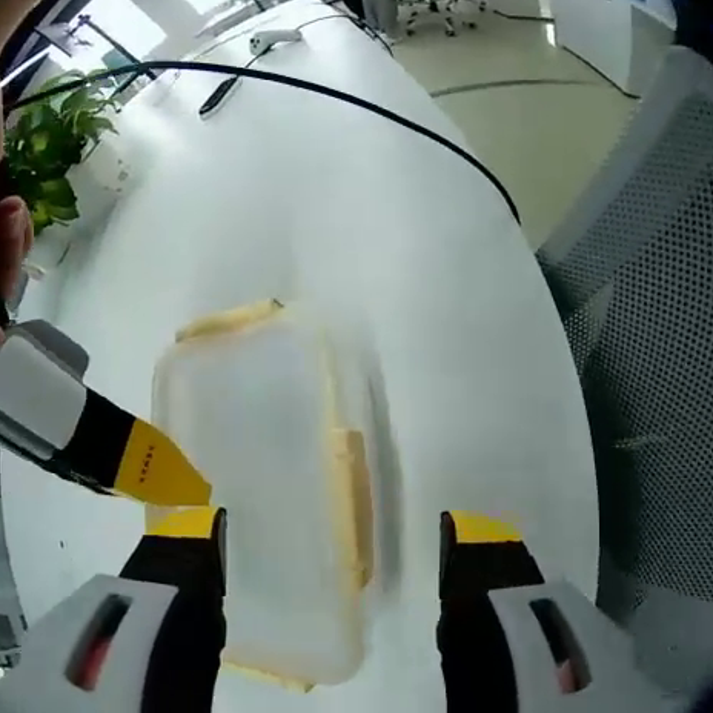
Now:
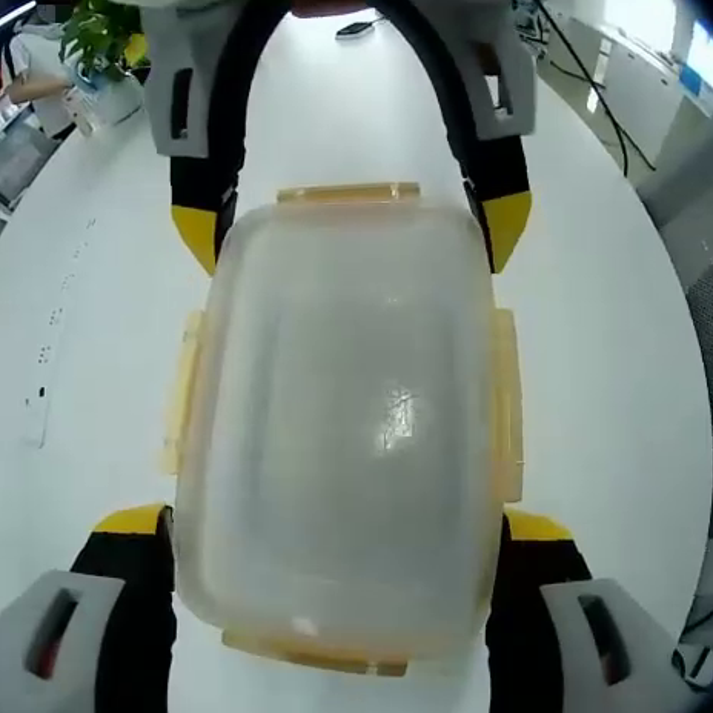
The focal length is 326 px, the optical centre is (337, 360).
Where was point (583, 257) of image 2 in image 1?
[377, 461]
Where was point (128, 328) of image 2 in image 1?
[93, 510]
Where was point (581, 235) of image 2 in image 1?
[384, 423]
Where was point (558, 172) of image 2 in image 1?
[378, 301]
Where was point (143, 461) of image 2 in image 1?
hidden
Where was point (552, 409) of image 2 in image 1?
[318, 619]
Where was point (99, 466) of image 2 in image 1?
hidden
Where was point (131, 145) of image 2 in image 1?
[66, 303]
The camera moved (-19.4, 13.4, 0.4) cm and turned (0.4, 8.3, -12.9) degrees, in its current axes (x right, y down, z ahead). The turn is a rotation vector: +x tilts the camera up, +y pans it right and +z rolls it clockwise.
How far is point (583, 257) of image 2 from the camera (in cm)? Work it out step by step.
In image 1: (377, 461)
Lens distortion: too large to triangulate
Depth by eye ≈ 17.6 cm
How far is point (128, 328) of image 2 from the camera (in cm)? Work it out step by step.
In image 1: (93, 510)
Lens distortion: too large to triangulate
Depth by eye ≈ 22.6 cm
